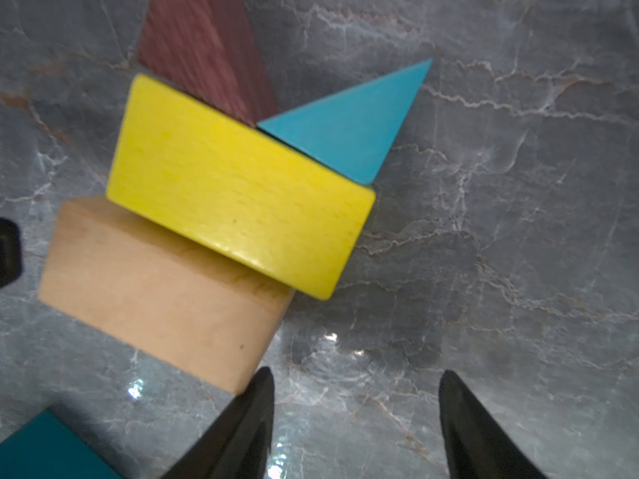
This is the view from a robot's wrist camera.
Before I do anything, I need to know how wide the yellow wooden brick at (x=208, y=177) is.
Approximately 0.029 meters.
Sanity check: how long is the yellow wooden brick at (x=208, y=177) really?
0.059 meters, roughly.
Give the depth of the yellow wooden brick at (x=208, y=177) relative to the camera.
0.063 meters or so.
